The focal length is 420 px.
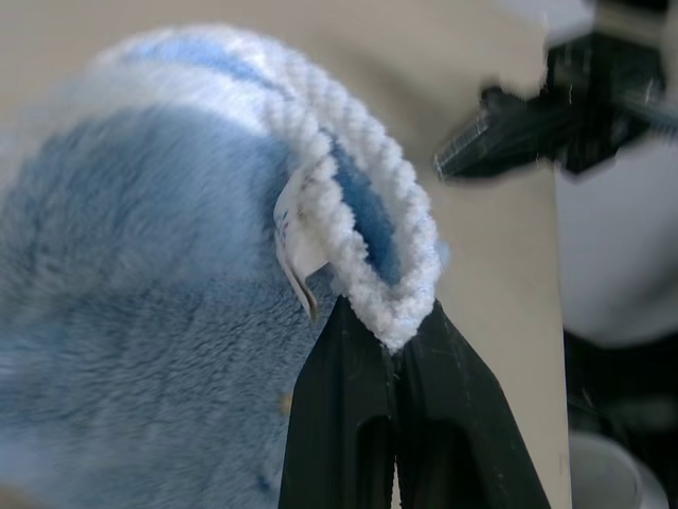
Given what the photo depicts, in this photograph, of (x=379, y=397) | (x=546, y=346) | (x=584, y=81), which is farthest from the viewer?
(x=546, y=346)

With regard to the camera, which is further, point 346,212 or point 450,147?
point 450,147

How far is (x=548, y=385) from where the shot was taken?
231 mm

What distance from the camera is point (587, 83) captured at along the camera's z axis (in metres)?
0.175

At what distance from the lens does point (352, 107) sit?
7.9cm

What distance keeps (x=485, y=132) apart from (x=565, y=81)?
0.046 metres

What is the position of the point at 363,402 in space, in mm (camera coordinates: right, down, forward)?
(4, 21, 61)

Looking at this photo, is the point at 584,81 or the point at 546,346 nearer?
the point at 584,81

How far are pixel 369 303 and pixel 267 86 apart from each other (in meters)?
0.048

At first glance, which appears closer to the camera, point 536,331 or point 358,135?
point 358,135

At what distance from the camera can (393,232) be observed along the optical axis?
2.78 inches

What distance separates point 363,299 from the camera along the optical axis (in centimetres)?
6.8

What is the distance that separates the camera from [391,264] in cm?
7.1

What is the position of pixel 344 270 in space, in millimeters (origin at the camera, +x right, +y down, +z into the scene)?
(1, 2, 68)

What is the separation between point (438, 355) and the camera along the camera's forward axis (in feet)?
0.216

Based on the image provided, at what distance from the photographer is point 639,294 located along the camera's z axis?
866mm

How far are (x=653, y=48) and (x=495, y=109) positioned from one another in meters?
0.066

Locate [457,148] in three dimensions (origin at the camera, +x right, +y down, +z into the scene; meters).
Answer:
(0.050, -0.045, 0.176)

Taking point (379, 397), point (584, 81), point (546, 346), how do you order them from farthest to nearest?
point (546, 346) → point (584, 81) → point (379, 397)

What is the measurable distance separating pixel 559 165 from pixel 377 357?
17.8 centimetres

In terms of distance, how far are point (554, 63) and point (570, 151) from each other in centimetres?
4.0

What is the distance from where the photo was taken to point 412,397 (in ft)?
0.206

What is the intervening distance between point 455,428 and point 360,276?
27mm
